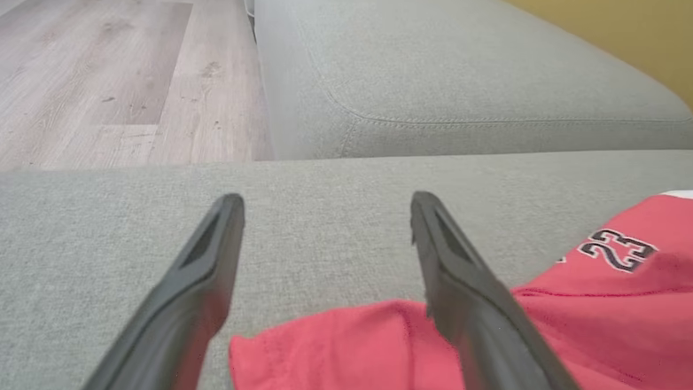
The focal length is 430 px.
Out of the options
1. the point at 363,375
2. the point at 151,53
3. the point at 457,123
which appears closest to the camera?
the point at 363,375

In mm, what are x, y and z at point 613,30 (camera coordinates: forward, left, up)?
(788, -488, 301)

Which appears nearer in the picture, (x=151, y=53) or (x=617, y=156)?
(x=617, y=156)

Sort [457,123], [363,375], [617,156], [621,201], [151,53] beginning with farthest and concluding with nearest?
[151,53] → [457,123] → [617,156] → [621,201] → [363,375]

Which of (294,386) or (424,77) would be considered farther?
(424,77)

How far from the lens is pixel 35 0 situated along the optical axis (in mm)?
1795

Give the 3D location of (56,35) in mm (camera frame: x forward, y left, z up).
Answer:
(1472, 1051, 579)

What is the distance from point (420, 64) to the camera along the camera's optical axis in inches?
21.89

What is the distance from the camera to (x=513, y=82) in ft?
1.807

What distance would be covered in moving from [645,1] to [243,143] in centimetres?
83.9

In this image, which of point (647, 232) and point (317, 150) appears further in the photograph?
point (317, 150)

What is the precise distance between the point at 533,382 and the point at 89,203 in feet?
0.863

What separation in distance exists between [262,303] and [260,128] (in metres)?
0.932

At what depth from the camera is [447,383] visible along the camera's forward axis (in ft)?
0.485

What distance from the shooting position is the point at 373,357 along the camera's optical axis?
151 mm

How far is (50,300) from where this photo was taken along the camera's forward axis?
19.1cm

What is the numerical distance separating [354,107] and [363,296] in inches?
12.79

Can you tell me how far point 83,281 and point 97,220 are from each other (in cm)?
4.9

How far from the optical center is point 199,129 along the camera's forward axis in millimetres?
1053

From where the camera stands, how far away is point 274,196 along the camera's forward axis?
10.81 inches

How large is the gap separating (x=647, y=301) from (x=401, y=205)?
0.467ft

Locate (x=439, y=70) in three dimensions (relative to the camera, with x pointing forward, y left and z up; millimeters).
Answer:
(550, -119, 159)

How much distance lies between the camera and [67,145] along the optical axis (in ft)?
3.074
